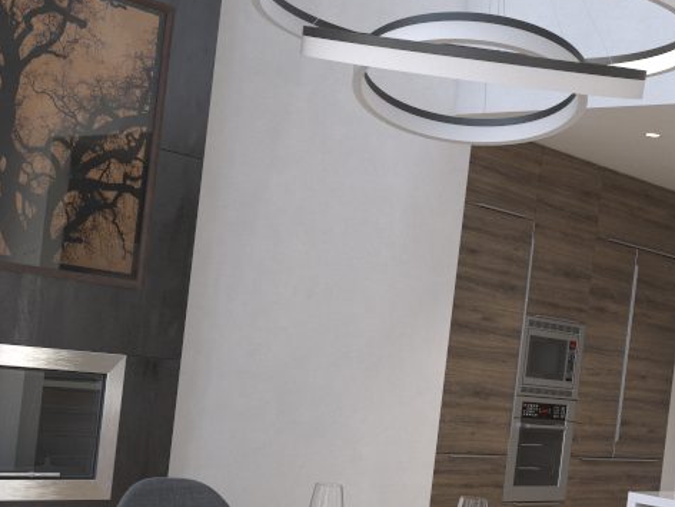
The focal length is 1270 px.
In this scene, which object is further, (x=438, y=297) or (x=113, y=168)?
(x=438, y=297)

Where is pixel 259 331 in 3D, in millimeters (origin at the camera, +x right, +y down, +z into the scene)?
(-327, 329, 5351)

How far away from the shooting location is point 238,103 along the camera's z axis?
5.24m

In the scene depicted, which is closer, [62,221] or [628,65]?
[628,65]

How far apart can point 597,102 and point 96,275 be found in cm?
246

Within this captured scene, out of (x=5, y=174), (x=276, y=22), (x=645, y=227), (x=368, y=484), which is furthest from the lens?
(x=645, y=227)

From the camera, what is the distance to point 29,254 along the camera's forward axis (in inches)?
165

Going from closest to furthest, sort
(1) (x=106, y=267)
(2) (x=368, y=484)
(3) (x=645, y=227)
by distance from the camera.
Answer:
(1) (x=106, y=267) → (2) (x=368, y=484) → (3) (x=645, y=227)

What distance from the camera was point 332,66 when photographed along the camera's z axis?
18.4ft

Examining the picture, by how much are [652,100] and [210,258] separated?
6.55ft

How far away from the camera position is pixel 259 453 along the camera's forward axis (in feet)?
17.6

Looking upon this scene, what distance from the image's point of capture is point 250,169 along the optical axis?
5293mm

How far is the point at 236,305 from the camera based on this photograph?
526cm

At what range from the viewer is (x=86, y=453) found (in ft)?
14.4

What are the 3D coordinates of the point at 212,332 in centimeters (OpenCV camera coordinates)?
(-51, 32, 517)

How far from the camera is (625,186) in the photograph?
733cm

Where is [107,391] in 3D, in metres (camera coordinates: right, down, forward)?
(-0.80, 0.48, 4.43)

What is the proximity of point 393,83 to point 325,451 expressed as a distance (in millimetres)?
1706

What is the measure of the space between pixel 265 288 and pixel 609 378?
9.07 ft

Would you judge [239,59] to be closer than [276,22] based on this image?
No

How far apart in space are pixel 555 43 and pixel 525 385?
4.26 meters

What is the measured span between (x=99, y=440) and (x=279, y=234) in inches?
53.9

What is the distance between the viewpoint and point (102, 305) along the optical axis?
14.5 ft
